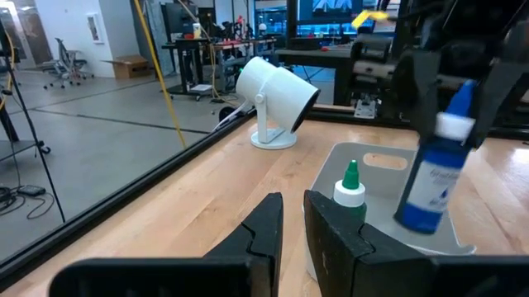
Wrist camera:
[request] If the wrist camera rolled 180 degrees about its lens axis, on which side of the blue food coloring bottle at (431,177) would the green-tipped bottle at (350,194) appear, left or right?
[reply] right
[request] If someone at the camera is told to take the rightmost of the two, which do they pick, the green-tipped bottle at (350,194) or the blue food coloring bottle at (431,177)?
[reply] the blue food coloring bottle
